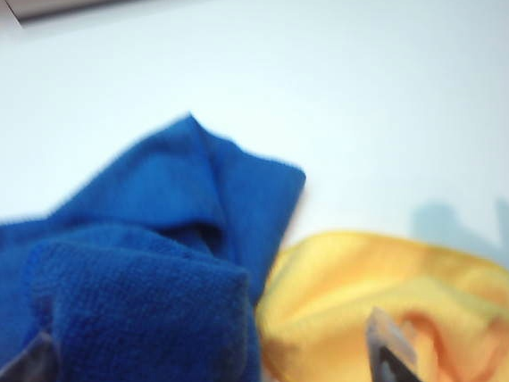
jaw tips to the orange cloth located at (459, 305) forward along the approach axis (cm)	8.9
side shift to align with the orange cloth (cm)	11.4 to the right
